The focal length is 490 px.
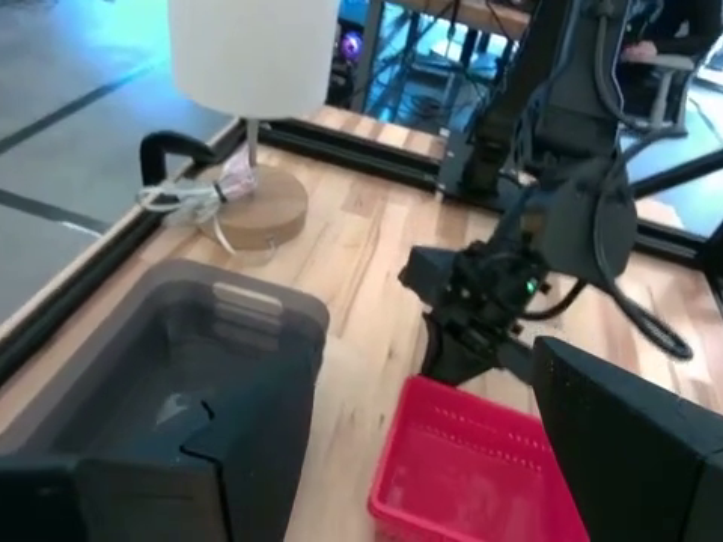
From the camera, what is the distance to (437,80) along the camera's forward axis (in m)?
3.145

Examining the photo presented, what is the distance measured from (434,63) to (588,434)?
344.5 centimetres

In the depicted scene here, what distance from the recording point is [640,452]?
6.7 centimetres

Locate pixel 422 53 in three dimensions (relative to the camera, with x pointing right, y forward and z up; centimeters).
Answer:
(42.2, 335.0, 149.6)

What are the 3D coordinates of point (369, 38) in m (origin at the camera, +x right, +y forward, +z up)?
(0.044, 2.493, 1.186)

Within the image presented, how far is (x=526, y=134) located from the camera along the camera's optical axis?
0.355 metres

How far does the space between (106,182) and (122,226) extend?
5.821 feet

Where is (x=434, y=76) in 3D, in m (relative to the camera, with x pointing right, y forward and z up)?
(0.477, 3.166, 1.268)

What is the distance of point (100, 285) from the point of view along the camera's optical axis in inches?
19.57

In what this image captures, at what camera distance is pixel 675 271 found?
2.313 ft

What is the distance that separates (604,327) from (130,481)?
63.4 cm

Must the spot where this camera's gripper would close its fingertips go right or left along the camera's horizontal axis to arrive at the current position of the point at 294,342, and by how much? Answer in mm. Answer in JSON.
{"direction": "left", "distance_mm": 67}

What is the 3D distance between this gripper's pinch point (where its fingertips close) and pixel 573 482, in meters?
0.038

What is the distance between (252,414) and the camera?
0.070 metres

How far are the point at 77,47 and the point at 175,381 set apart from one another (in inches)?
132.72

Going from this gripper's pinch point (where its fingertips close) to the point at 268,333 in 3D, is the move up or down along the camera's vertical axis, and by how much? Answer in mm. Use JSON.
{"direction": "down", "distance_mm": 30}

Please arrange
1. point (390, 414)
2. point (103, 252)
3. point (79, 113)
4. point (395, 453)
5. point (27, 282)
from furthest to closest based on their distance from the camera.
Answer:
point (79, 113) > point (27, 282) > point (103, 252) > point (390, 414) > point (395, 453)

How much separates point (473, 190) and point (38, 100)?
2.622 metres

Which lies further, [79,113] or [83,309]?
[79,113]

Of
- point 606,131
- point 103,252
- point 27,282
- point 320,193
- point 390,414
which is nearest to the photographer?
point 606,131

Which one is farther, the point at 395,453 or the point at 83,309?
the point at 83,309

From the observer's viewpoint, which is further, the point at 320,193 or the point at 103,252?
the point at 320,193

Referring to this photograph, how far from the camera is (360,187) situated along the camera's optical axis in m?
0.721

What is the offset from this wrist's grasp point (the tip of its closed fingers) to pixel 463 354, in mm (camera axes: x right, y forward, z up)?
(69, 286, -48)

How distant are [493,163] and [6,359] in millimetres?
613

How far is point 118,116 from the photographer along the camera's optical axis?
8.245 ft

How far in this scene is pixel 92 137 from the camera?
2.329m
